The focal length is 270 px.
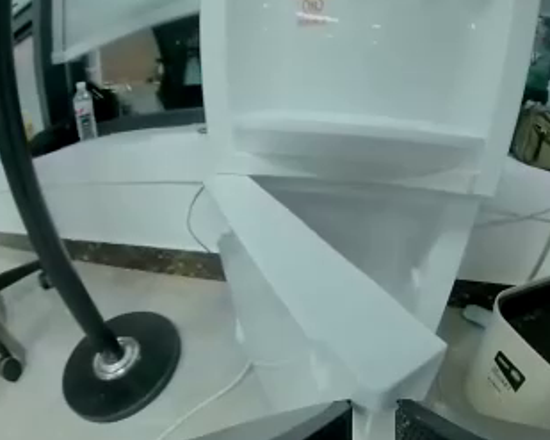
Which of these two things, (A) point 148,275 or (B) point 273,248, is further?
(A) point 148,275

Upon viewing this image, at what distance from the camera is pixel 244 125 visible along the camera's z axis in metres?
0.264

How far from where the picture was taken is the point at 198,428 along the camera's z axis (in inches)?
16.13

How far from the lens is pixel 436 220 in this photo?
284 millimetres

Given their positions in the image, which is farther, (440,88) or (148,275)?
(148,275)

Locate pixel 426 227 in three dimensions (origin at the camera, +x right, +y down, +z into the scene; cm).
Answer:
(18.5, 0.4, 29.9)

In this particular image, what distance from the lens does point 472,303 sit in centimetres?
54.4

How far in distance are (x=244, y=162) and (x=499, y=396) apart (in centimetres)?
48.4

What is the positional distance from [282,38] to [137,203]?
68.1 cm

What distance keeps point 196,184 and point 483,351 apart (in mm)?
711

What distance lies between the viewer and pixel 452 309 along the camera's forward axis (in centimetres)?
56.0

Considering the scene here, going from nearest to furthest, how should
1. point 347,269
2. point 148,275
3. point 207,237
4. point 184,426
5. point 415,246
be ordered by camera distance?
point 347,269, point 415,246, point 184,426, point 207,237, point 148,275

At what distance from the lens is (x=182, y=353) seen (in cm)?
57.1

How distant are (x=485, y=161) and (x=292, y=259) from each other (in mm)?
206

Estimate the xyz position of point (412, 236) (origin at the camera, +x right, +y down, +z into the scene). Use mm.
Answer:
(174, 17, 316)

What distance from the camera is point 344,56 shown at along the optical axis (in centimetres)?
23.8

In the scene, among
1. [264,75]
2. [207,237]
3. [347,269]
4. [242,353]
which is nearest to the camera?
[347,269]

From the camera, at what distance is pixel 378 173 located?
0.241 meters

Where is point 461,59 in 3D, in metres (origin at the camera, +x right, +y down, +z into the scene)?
(0.156, -0.159, 0.195)

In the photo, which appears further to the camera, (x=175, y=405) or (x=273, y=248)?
(x=175, y=405)

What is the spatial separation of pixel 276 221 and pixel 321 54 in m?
0.171

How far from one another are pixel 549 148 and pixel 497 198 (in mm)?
223

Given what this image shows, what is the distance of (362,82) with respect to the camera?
24.2cm
